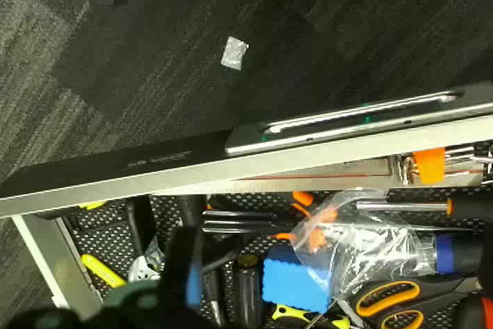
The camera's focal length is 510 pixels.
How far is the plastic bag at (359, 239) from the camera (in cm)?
45.1
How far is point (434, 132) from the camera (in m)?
0.35
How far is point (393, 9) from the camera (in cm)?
105.5
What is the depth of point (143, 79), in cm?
119.8
